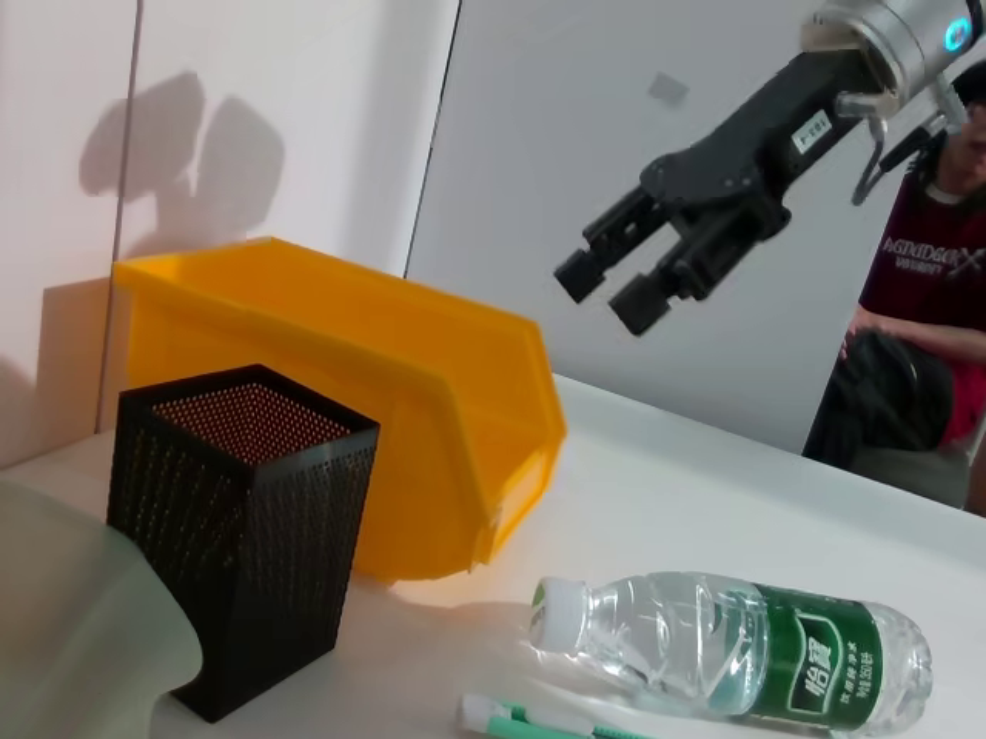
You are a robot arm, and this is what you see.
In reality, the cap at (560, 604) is 2.3 centimetres wide.
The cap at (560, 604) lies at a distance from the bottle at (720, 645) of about 7.0 centimetres.
